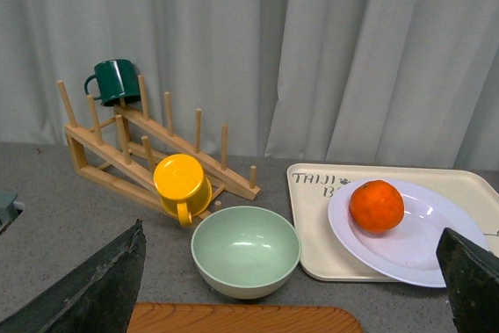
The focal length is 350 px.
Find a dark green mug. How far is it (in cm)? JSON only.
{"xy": [117, 81], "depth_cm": 62.1}
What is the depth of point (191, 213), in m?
0.499
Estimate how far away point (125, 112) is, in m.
0.652
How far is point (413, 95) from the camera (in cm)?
64.8
